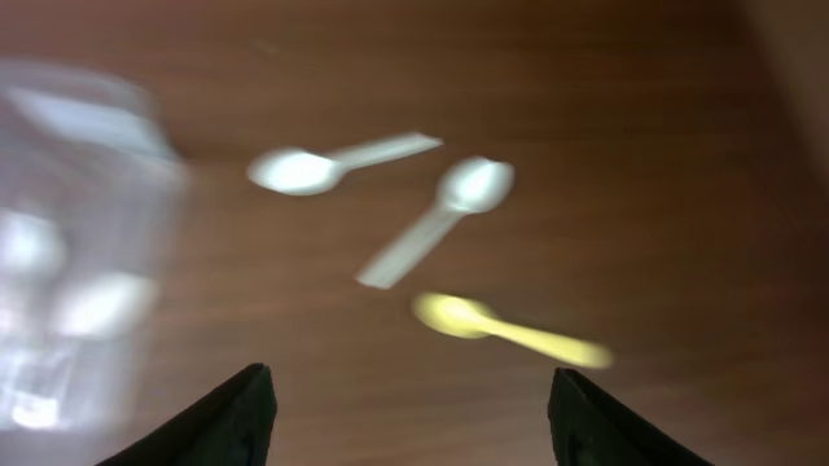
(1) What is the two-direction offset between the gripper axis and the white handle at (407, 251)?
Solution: Left by 0.5 cm, down by 10.4 cm.
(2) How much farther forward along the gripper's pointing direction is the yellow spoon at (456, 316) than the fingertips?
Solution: Approximately 23.2 cm.
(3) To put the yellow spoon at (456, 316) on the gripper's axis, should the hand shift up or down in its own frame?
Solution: Down.
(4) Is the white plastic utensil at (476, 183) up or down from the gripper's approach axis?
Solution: Down.
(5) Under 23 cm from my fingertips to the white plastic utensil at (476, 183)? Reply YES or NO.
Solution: NO.
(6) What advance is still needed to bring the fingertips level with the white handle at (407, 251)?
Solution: Approximately 26.9 cm.
